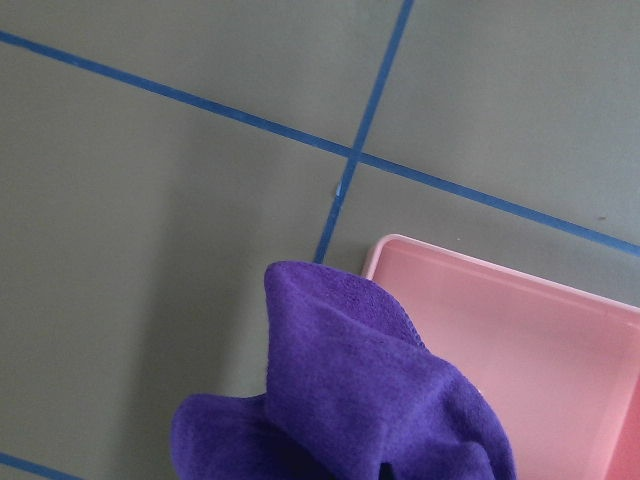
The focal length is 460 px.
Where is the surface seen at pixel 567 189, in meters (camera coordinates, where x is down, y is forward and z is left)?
(-0.050, 0.475, -0.253)

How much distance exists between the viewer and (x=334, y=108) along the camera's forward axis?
467 mm

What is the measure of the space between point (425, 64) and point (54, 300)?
1.455 ft

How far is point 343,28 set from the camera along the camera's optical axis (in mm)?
465

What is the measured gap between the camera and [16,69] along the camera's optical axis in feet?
1.50

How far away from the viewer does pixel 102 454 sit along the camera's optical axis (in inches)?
18.45

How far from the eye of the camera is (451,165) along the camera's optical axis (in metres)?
0.47

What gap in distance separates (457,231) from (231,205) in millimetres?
231

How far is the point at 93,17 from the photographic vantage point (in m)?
0.46

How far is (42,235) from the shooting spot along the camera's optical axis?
0.46 meters

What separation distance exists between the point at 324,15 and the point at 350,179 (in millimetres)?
166

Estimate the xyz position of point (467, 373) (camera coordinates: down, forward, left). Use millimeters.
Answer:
(136, 465, -147)

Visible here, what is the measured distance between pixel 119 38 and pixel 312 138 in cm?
21.5

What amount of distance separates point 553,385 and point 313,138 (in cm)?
35.1

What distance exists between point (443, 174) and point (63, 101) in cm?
38.7

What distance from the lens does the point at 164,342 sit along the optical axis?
46.8 centimetres

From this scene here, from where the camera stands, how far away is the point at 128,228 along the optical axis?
1.523ft

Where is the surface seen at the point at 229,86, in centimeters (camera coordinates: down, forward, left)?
(-15.2, 46.3, 9.2)
